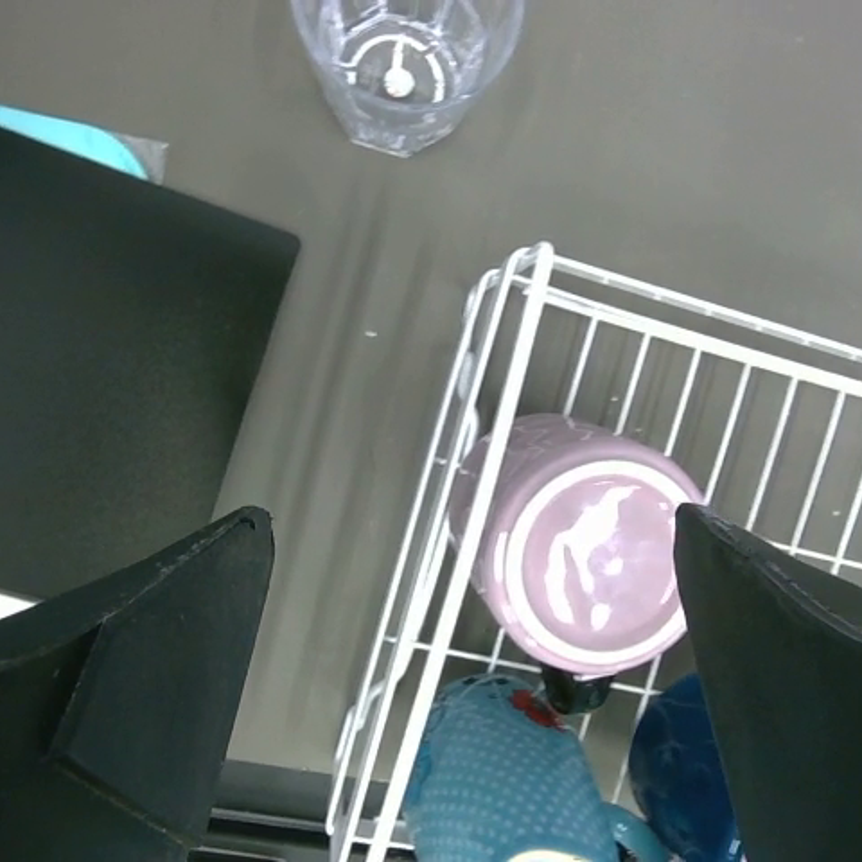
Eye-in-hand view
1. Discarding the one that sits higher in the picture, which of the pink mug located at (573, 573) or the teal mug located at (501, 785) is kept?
the teal mug
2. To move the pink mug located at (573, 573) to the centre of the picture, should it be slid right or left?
left
